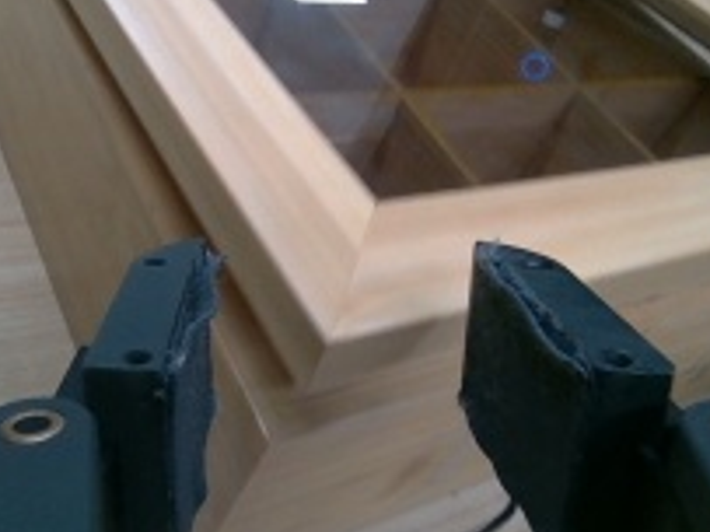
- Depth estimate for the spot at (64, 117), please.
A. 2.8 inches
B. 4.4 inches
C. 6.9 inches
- C
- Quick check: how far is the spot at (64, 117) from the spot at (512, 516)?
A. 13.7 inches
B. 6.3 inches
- B
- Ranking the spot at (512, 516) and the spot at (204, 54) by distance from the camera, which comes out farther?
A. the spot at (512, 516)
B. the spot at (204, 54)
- A
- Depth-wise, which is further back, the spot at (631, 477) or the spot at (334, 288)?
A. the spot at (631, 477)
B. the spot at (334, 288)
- B
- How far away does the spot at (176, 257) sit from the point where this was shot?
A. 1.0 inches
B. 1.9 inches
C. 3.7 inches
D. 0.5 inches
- C
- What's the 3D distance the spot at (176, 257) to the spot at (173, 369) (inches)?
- 0.9 inches
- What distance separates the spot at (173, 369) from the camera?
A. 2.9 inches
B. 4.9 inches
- A
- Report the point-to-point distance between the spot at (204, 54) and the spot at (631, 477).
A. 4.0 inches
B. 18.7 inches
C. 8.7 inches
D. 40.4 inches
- A
